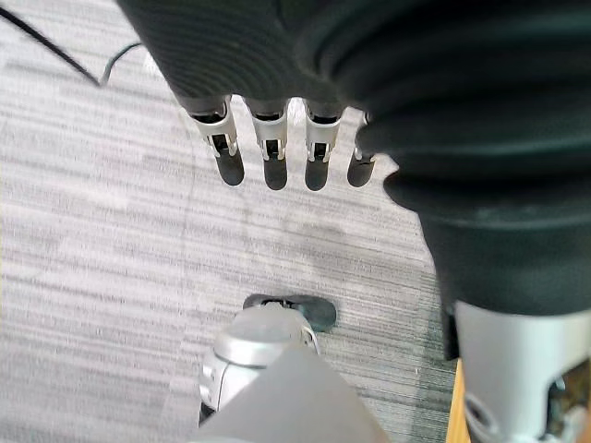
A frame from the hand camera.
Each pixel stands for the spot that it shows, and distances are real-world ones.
1. What distance is there between the point at [266, 328] and the point at [203, 285]? Reply in plain English.
The point at [266, 328] and the point at [203, 285] are 36.7 centimeters apart.
2. which is deeper the point at [348, 408] or the point at [81, 308]
Reply in plain English.
Given the point at [348, 408] and the point at [81, 308], the farther one from the lens is the point at [81, 308].
3. Okay, how far behind the point at [288, 362] does the point at [14, 428] sit? Reply in plain English.
In this image, the point at [14, 428] is behind the point at [288, 362] by roughly 33.5 centimeters.
